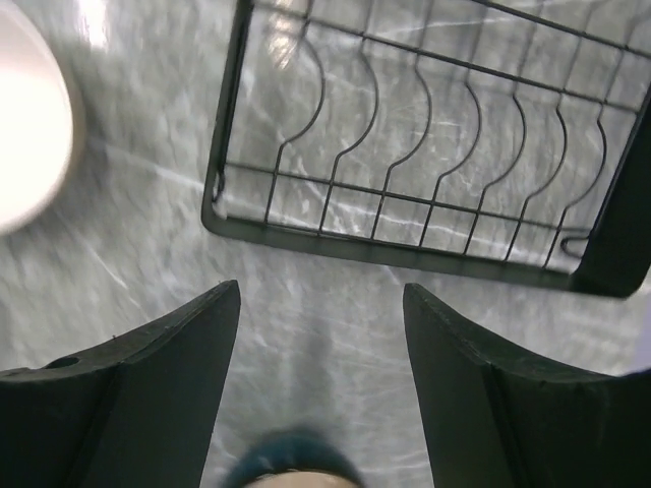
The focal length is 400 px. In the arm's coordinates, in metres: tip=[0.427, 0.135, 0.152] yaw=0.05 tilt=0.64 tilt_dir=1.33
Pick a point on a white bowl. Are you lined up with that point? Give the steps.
White bowl: pixel (42, 114)
Where the gripper would land, going straight down: (285, 218)
Offset right in the picture: about -0.143 m
Offset up in the picture: about 0.069 m
Picture right, in the arm's axes = (cos(yaw), sin(yaw)) = (cos(0.05), sin(0.05)) = (0.999, 0.050)
Picture up, in the arm's axes = (-sin(yaw), cos(yaw)) = (-0.050, 0.999)
Move = offset right * picture right + offset up * picture up = -0.143 * (0.999, 0.050) + 0.069 * (-0.050, 0.999) = (-0.146, 0.062) m
New position = tip + move = (0.427, 0.135) + (-0.146, 0.062) = (0.281, 0.197) m
Length of the move = sqrt((-0.146)^2 + 0.062^2) = 0.159 m
Lined up (within 0.02 m)? 0.159 >= 0.02, so no
